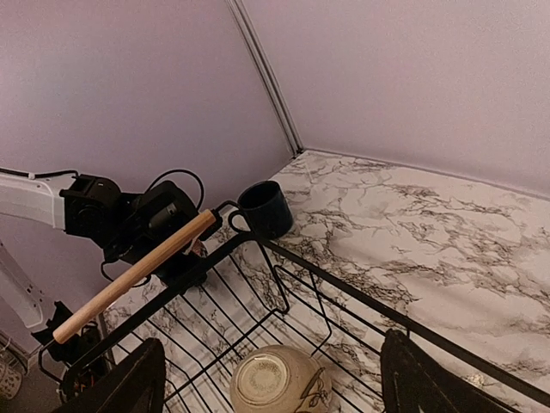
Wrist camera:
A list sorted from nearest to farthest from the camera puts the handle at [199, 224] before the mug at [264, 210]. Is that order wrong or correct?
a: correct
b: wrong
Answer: a
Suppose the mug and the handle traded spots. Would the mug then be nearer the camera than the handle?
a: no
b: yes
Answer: b
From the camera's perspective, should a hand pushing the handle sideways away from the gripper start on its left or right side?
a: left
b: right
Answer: b
